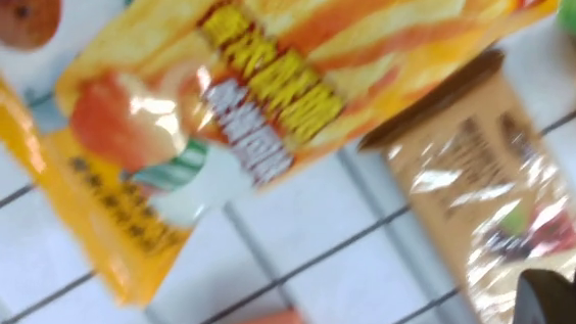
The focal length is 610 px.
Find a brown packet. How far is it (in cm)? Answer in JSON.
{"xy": [480, 179], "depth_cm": 22.4}
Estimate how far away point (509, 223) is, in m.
0.229
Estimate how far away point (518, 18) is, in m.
0.174
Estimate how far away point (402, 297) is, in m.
0.253
